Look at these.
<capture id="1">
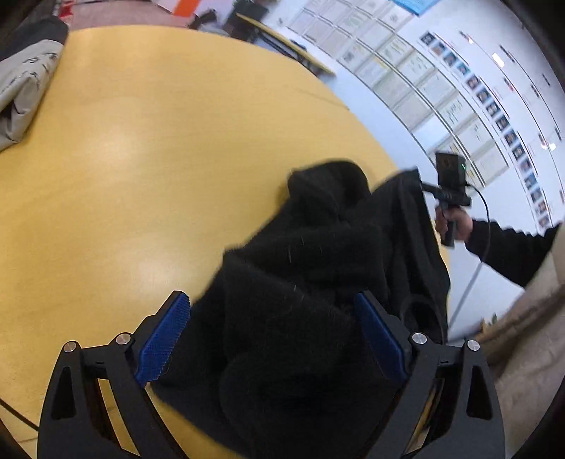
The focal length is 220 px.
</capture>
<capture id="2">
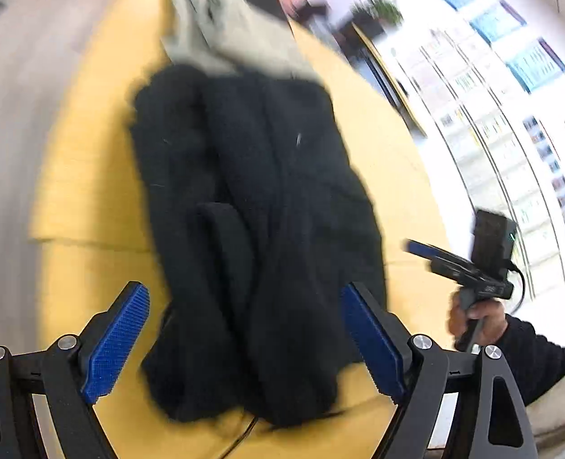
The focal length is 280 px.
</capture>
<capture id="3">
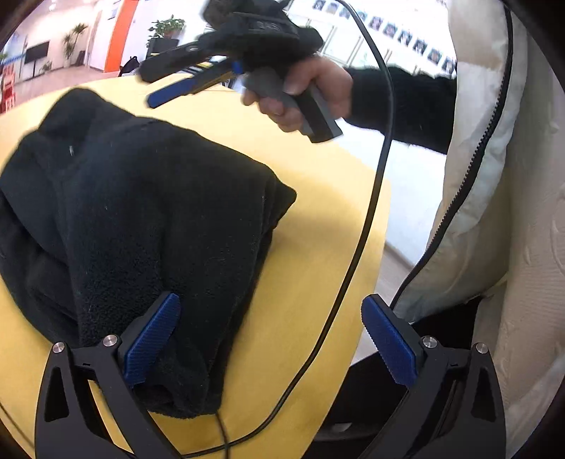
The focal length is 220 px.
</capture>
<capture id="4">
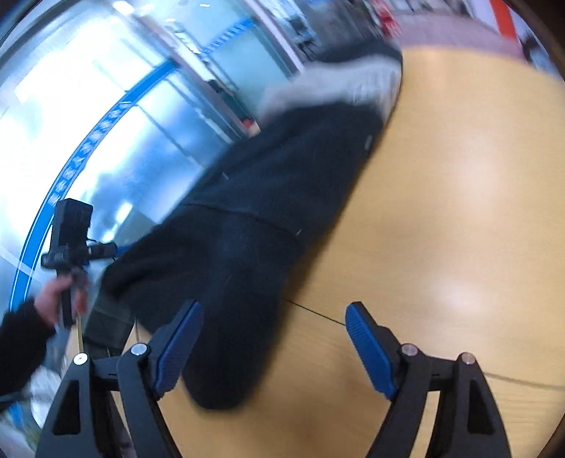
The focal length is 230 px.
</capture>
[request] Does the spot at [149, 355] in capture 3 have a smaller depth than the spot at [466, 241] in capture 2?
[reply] Yes.
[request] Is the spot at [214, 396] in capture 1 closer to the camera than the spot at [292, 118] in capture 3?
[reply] Yes.
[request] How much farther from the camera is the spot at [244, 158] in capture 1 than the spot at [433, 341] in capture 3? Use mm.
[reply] 164 mm.
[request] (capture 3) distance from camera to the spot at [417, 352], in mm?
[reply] 60 mm.
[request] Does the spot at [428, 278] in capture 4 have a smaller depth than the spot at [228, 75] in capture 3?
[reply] Yes.
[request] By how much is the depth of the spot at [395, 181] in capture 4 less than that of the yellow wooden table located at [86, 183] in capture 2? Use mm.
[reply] 43 mm.
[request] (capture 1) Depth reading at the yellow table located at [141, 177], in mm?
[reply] 150 mm.
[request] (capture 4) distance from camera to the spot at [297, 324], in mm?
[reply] 141 mm.
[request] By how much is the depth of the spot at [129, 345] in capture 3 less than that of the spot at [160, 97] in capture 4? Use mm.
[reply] 1014 mm.
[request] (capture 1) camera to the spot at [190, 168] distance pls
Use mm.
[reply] 181 mm.
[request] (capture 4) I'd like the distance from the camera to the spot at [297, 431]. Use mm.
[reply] 95 mm.
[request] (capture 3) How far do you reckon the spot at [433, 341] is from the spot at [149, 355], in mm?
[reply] 123 mm.
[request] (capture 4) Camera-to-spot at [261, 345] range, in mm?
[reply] 140 mm.
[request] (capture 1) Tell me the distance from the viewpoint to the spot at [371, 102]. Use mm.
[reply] 1613 mm.
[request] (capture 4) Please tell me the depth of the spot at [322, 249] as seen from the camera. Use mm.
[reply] 166 mm.
